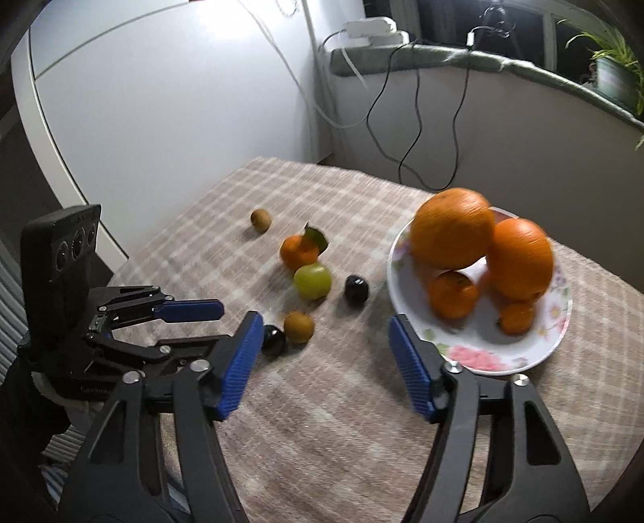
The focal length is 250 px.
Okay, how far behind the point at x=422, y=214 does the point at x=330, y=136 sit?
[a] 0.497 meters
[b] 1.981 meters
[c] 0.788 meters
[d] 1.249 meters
a
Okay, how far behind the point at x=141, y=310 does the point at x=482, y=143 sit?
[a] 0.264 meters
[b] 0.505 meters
a
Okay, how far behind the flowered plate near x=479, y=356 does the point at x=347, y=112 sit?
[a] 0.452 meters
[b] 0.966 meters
a
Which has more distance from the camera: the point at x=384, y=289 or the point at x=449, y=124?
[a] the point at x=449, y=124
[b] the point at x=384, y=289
a
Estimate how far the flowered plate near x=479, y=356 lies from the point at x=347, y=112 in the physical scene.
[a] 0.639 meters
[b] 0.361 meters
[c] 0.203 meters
a
